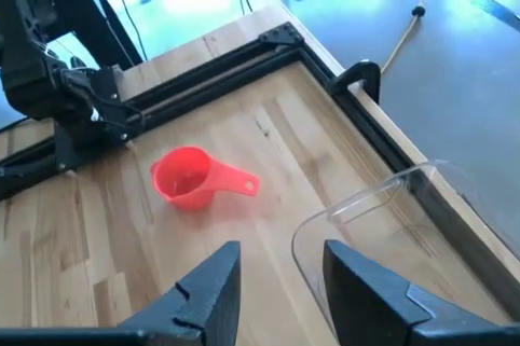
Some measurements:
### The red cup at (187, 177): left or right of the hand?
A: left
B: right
A: left

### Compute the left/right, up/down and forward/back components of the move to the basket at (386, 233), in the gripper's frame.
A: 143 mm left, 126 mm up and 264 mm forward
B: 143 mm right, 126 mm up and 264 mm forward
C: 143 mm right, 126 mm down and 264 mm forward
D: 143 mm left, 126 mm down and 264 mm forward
C: 143 mm right, 126 mm down and 264 mm forward

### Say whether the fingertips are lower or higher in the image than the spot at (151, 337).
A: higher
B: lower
A: higher

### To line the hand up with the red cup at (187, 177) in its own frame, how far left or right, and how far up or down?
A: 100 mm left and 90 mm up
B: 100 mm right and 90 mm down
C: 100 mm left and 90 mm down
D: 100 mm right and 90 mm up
C: 100 mm left and 90 mm down

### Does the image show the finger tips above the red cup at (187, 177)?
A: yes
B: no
B: no

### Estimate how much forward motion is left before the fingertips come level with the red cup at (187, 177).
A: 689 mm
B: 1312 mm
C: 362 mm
C: 362 mm

